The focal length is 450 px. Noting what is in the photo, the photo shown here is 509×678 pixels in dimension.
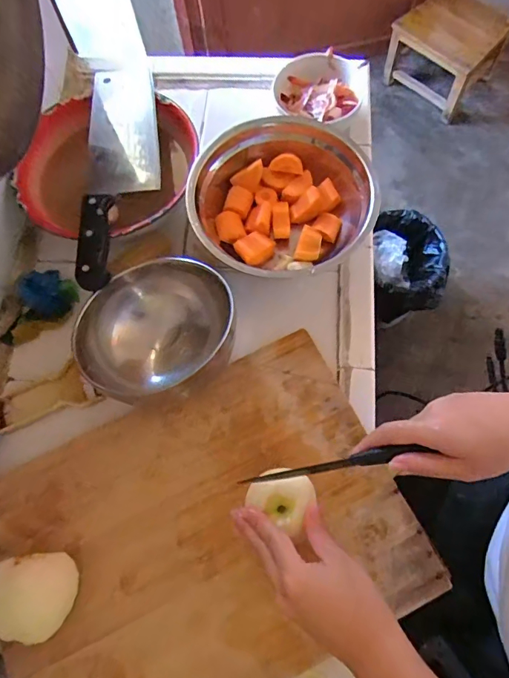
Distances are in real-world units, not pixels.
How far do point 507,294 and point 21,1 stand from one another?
4.349ft

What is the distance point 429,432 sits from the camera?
31.9 centimetres

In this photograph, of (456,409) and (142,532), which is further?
(142,532)

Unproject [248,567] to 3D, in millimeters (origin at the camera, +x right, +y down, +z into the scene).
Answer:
(-4, 208, 409)

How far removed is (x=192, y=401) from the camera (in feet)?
1.555

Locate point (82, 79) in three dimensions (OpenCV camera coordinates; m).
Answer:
(-0.242, -0.369, 0.650)

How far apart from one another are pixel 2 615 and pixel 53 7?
70.5 centimetres

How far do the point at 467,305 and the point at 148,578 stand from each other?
1.188 metres

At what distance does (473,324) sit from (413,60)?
952 mm

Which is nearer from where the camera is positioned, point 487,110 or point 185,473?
point 185,473

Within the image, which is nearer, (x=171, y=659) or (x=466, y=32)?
(x=171, y=659)

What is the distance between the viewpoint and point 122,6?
6.863ft

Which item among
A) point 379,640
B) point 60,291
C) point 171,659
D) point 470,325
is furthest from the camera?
point 470,325

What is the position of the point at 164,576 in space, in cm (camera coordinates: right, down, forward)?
(-8.2, 21.7, 41.7)

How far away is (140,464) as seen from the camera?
45.3 cm

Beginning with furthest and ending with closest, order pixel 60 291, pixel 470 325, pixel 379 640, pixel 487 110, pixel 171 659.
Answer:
1. pixel 487 110
2. pixel 470 325
3. pixel 60 291
4. pixel 171 659
5. pixel 379 640

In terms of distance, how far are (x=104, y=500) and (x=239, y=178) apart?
384 mm

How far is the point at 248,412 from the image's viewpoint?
1.518 ft

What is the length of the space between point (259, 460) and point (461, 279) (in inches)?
44.53

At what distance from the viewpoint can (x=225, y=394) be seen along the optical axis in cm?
47.2

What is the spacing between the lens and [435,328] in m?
1.284

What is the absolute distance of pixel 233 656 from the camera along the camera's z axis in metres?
0.388

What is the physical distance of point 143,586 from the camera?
41.6 centimetres
